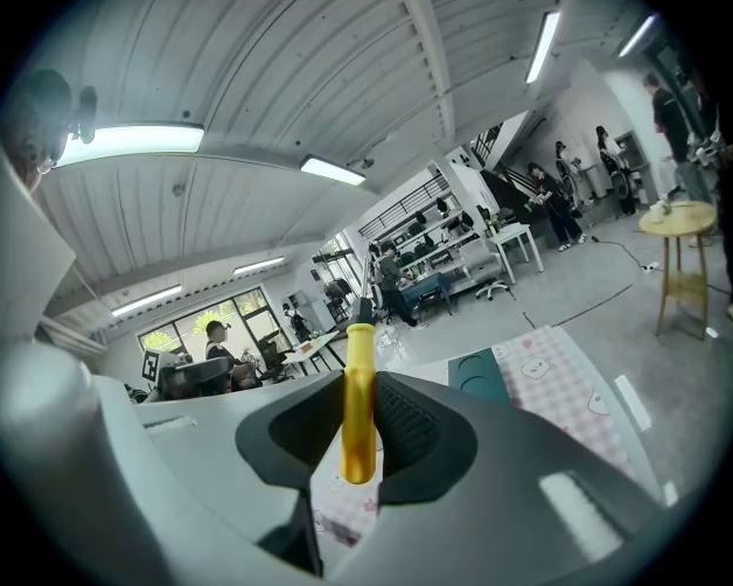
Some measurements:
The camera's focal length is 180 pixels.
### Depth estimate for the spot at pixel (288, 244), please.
approx. 366.8 cm

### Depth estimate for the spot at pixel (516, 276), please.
approx. 243.6 cm

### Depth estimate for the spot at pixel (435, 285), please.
approx. 259.5 cm

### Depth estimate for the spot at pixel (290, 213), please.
approx. 281.1 cm

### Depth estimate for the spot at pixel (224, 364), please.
approx. 23.5 cm

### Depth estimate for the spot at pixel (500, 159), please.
approx. 411.7 cm

